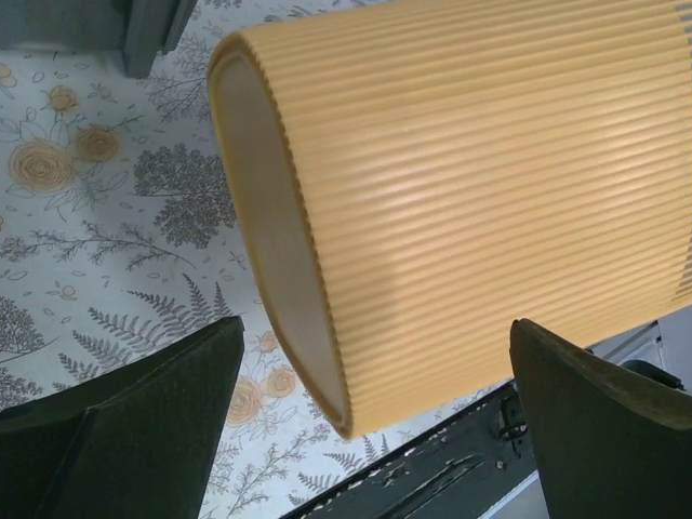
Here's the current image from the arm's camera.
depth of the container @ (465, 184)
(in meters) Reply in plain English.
The distance between the lens and the container @ (465, 184) is 0.181 m.
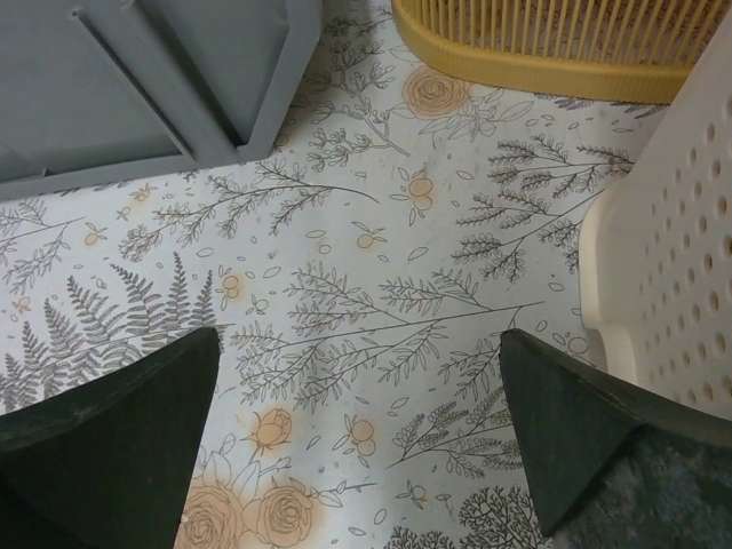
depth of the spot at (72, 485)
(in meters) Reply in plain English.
The distance between the lens and the spot at (72, 485) is 0.075 m.
